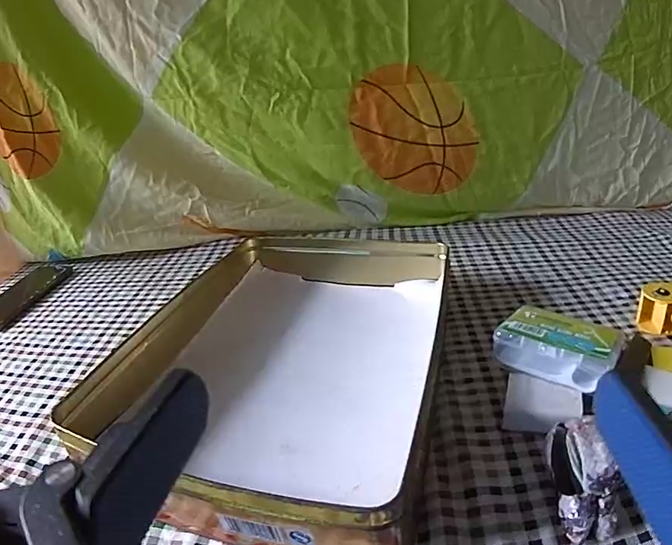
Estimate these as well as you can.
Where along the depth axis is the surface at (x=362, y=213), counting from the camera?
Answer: The estimated depth of the surface at (x=362, y=213) from the camera is 576 mm.
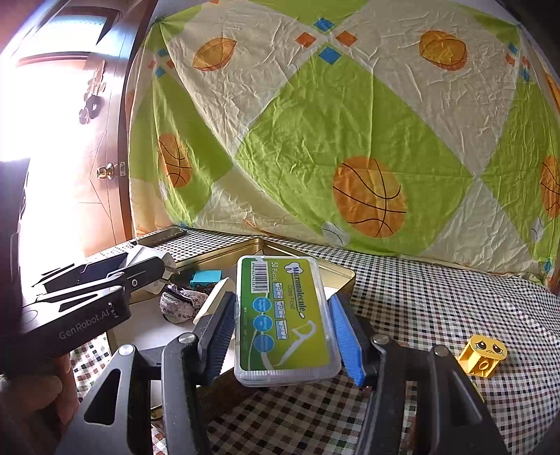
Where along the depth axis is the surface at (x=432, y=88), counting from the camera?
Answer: The estimated depth of the surface at (x=432, y=88) from the camera is 266 mm.
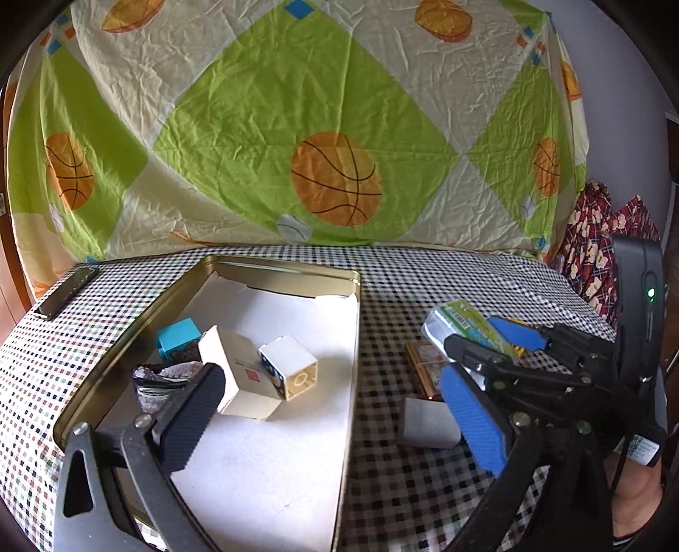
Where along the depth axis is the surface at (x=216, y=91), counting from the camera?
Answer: The estimated depth of the surface at (x=216, y=91) from the camera is 268 mm.
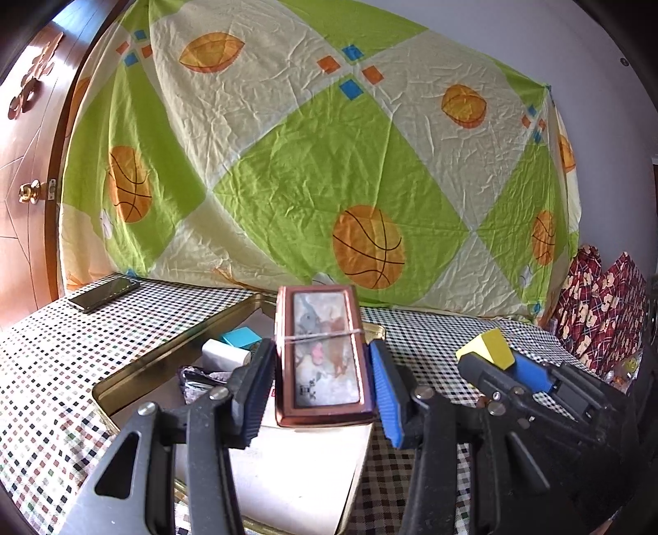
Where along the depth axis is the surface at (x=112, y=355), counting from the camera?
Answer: The estimated depth of the surface at (x=112, y=355) from the camera is 217 mm.
